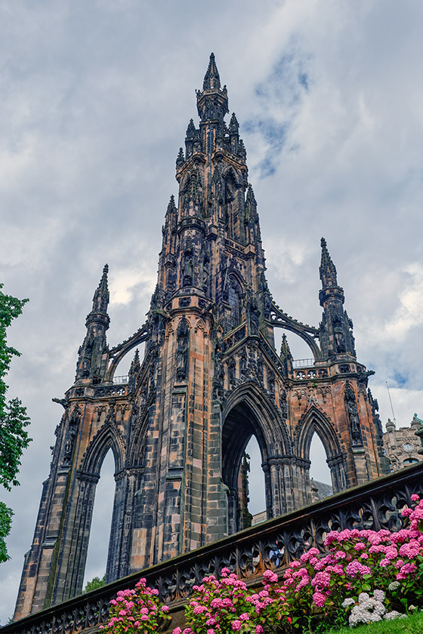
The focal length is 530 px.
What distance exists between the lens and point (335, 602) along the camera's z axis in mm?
6605

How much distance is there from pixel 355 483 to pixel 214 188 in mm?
20736

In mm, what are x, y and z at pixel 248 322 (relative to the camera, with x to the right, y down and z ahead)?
(1851, 286, 26719)

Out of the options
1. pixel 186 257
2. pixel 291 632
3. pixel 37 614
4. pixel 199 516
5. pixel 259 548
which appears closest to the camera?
pixel 291 632

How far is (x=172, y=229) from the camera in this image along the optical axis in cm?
3591

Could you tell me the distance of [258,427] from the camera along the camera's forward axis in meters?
25.0

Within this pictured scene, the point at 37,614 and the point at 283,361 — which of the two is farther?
the point at 283,361

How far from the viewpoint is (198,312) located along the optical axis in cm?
2195

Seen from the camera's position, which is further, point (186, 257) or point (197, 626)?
point (186, 257)

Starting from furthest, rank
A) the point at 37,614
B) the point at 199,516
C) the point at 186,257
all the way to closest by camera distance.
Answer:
the point at 186,257, the point at 199,516, the point at 37,614

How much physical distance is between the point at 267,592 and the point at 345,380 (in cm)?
1916

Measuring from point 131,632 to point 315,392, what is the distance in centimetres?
1854

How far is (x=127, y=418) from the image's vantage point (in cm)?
2702

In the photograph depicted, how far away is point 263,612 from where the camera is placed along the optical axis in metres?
7.21

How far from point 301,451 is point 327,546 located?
18013mm

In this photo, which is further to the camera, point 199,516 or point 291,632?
point 199,516

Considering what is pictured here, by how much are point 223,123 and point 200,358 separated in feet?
88.5

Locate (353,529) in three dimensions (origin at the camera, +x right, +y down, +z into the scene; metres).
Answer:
(1.93, 2.89, 7.19)

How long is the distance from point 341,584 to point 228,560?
310 centimetres

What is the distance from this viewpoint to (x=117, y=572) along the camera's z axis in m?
24.1

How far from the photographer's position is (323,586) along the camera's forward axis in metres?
6.48

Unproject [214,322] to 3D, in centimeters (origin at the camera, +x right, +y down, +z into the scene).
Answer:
(15, 24, 2269)

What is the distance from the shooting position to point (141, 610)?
9.04m
